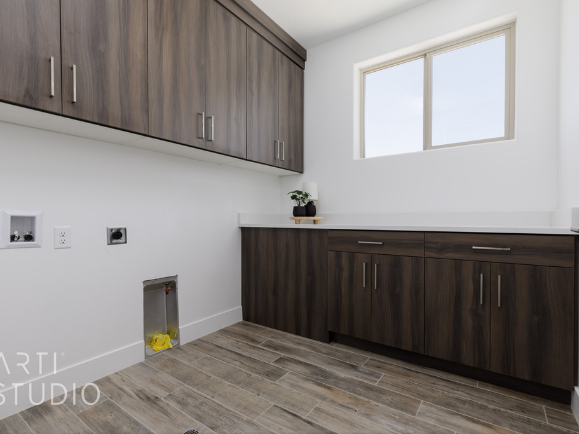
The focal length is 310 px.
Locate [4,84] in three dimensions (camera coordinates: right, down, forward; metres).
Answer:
(-1.13, -0.53, 1.22)

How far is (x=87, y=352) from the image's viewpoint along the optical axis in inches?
69.4

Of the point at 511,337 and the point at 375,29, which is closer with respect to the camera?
the point at 511,337

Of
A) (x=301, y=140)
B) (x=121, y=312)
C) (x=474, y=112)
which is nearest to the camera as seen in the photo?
(x=121, y=312)

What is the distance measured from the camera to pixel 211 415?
1458 mm

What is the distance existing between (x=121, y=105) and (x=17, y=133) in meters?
0.50

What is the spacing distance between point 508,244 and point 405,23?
1.91 metres

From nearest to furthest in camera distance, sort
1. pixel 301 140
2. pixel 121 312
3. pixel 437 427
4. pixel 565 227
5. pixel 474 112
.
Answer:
pixel 437 427 → pixel 565 227 → pixel 121 312 → pixel 474 112 → pixel 301 140

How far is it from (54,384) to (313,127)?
2.66 metres

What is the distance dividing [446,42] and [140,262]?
110 inches

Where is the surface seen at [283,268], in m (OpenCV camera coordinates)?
(-0.05, 0.42, 2.51)

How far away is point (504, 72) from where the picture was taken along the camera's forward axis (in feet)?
7.20

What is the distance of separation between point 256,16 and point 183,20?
718 millimetres

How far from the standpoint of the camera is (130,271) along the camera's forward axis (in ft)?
6.50

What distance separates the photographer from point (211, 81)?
6.86 ft

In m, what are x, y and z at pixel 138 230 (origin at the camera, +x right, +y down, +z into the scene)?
(-1.00, 0.09, 2.03)

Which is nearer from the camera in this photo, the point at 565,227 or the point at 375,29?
the point at 565,227

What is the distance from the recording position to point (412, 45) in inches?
96.7

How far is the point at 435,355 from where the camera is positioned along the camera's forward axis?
6.02ft

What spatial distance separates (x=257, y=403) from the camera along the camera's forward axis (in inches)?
60.9

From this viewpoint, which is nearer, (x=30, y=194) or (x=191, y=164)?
(x=30, y=194)

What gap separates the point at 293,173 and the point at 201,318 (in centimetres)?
158

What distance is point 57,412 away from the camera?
4.86ft
